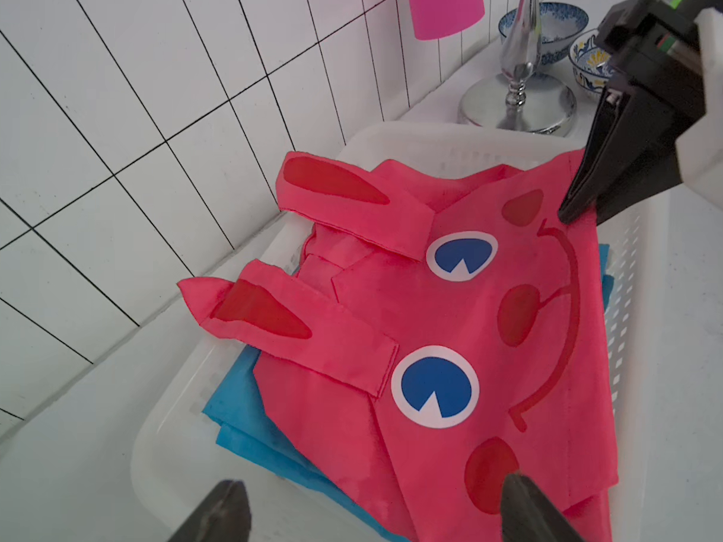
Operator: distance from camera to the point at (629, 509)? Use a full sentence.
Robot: In this image, the depth of the point at (629, 509) is roughly 20.2cm.
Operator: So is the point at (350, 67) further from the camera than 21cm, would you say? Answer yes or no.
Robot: Yes
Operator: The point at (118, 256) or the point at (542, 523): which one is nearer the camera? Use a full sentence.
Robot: Between the point at (542, 523) and the point at (118, 256), the nearer to the camera turns out to be the point at (542, 523).
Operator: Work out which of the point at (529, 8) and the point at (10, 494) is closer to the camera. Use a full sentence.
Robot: The nearer to the camera, of the point at (529, 8) and the point at (10, 494), is the point at (10, 494).
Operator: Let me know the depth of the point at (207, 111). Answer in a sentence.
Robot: The camera's distance to the point at (207, 111) comes out to 40.6cm.
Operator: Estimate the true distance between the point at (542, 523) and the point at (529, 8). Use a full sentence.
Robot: The direct distance between the point at (542, 523) and the point at (529, 8) works out to 47.7cm.
